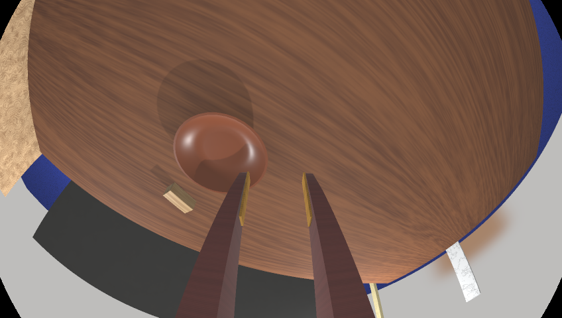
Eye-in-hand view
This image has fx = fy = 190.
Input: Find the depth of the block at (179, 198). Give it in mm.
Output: 282
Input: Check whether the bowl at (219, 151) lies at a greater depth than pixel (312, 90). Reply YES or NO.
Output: YES.
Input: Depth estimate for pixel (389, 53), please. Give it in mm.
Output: 172
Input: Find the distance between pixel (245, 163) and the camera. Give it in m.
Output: 0.258
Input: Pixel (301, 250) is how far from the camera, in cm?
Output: 42.8
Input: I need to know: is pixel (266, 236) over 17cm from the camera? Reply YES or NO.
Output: YES.
